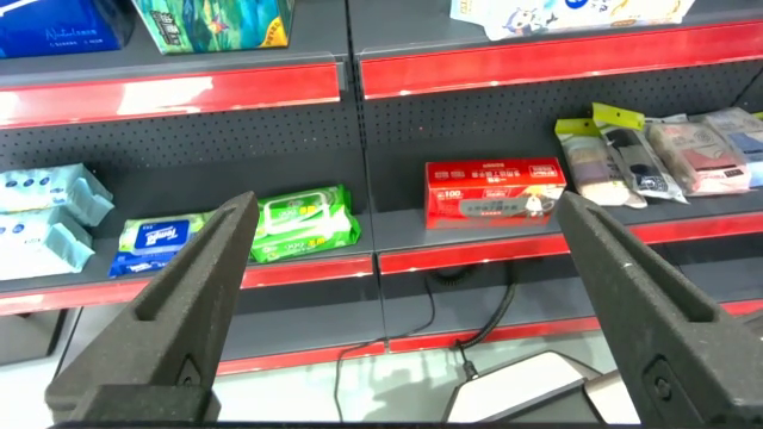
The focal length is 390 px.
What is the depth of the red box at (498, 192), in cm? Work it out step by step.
True size ~ 21.1 cm
Edges: (427, 195), (562, 191)
Size in pixels = sqrt((562 - 427)**2 + (195 - 191)**2) = 135 px
Distance from the camera = focal length * true size / size in pixels = 390 * 21.1 / 135 = 61.0 cm
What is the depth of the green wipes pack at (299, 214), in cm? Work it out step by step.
True size ~ 10.0 cm
Edges: (295, 193), (308, 253)
Size in pixels = sqrt((308 - 295)**2 + (253 - 193)**2) = 61 px
Distance from the camera = focal length * true size / size in pixels = 390 * 10.0 / 61 = 63.9 cm
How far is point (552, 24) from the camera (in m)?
0.36
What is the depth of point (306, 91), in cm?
37.1
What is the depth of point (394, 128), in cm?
76.9
